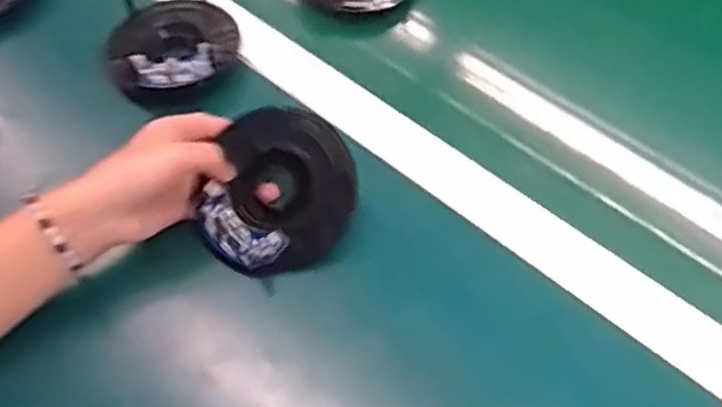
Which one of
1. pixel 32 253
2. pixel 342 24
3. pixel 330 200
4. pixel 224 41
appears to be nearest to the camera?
pixel 32 253

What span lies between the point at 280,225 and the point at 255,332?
6.8 centimetres

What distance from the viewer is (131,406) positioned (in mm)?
419

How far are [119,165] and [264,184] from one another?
0.333 ft

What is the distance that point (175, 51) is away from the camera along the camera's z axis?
0.55m

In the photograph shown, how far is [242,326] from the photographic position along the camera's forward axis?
44.8 cm

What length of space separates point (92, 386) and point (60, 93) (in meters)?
0.31

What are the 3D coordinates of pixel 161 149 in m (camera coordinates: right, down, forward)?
(-0.117, -0.031, 0.423)

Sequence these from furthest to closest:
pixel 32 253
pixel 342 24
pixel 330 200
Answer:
pixel 342 24
pixel 330 200
pixel 32 253

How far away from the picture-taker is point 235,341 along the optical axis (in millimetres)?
441

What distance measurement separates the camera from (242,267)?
0.46m

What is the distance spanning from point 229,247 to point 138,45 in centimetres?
20.8

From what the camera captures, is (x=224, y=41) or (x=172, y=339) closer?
(x=172, y=339)

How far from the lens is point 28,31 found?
0.60m

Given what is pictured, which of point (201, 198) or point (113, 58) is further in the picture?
point (113, 58)

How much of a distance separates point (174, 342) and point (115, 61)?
233 millimetres

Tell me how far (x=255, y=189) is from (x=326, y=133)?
0.06 m

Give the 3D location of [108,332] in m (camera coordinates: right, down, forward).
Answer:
(-0.154, 0.078, 0.442)

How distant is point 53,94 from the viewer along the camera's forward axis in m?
0.63

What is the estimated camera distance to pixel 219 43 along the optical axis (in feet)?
1.81

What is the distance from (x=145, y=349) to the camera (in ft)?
1.43

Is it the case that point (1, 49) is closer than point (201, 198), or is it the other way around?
point (201, 198)

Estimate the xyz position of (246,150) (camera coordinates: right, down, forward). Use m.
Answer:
(-0.074, -0.034, 0.467)
